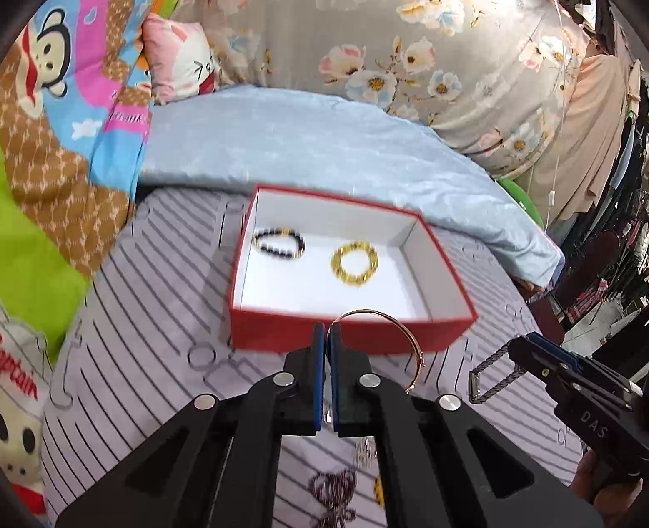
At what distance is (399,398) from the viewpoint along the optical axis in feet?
0.220

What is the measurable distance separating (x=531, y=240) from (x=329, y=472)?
29.14 inches

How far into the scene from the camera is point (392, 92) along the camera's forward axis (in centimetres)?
94.0

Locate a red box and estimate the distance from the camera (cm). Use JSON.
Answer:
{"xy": [351, 336], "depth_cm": 20.4}

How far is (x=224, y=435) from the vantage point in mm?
61

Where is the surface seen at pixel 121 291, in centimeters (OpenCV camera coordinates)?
(-21.4, 3.0, 20.6)

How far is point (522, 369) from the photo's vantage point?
0.132 meters

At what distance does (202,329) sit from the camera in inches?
8.42

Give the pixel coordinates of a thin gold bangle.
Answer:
[403,334]

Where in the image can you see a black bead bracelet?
(279,243)

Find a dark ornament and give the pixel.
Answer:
(332, 496)

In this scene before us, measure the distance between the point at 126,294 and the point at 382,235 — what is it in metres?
0.339

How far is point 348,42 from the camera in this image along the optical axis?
2.452ft

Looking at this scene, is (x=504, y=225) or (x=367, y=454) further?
(x=504, y=225)

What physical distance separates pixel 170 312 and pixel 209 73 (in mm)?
963

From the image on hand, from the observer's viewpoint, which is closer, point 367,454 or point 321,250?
point 367,454

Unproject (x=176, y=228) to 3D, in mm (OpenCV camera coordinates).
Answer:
(-194, -47, 295)

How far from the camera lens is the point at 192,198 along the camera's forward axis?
0.347 meters

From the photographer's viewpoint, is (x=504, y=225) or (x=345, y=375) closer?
(x=345, y=375)

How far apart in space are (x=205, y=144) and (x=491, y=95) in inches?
48.86

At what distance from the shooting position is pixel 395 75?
0.868 meters

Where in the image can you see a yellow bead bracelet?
(354,264)
